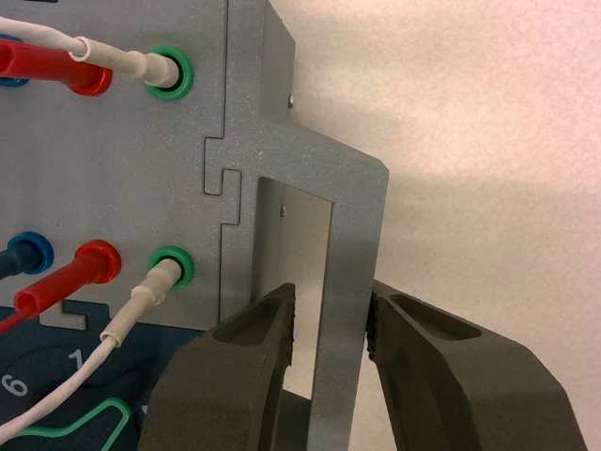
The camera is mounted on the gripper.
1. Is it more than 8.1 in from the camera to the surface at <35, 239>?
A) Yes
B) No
B) No
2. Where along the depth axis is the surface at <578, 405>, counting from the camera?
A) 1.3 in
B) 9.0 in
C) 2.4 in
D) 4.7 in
B) 9.0 in
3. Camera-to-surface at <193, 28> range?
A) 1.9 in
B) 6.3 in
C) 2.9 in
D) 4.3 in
D) 4.3 in
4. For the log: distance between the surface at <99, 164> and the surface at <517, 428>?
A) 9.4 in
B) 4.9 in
B) 4.9 in
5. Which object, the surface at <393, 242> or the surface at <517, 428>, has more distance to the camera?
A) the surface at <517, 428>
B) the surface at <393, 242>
B) the surface at <393, 242>
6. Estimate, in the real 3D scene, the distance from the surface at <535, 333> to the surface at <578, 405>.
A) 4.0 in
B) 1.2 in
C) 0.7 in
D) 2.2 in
D) 2.2 in
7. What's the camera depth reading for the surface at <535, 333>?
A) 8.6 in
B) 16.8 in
A) 8.6 in
